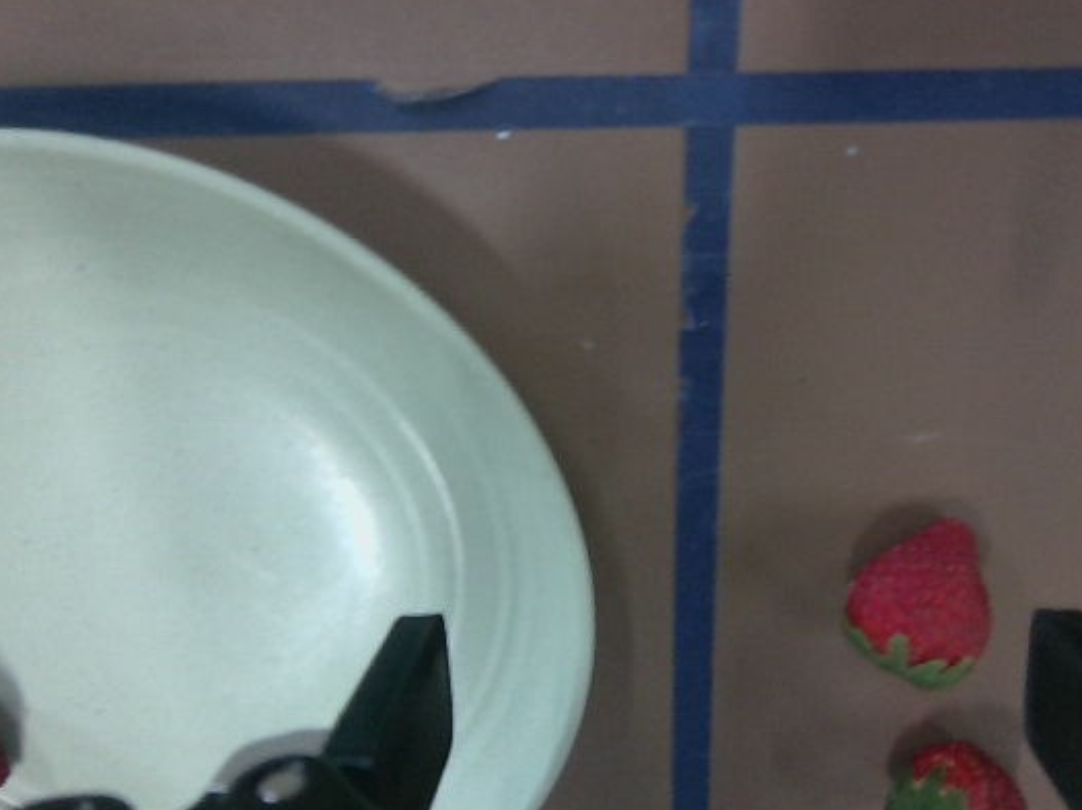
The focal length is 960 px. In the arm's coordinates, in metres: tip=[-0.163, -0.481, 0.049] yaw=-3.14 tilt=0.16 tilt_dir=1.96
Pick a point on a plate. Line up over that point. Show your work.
Plate: pixel (260, 455)
Going straight down, the gripper lands at: (705, 477)
Error right in the picture ≈ -0.095 m
Error up in the picture ≈ 0.012 m
Picture right, in the arm's axes = (cos(yaw), sin(yaw)) = (cos(-3.14), sin(-3.14)) = (-1.000, -0.002)
Picture up, in the arm's axes = (-sin(yaw), cos(yaw)) = (0.002, -1.000)
Move = error right · picture right + error up · picture up = -0.095 · (-1.000, -0.002) + 0.012 · (0.002, -1.000) = (0.095, -0.012) m
New position = tip + move = (-0.163, -0.481) + (0.095, -0.012) = (-0.068, -0.493) m
Distance to move = √(0.095² + (-0.012)²) = 0.096 m
Lined up already (within 0.02 m)? 0.096 ≥ 0.02, so no
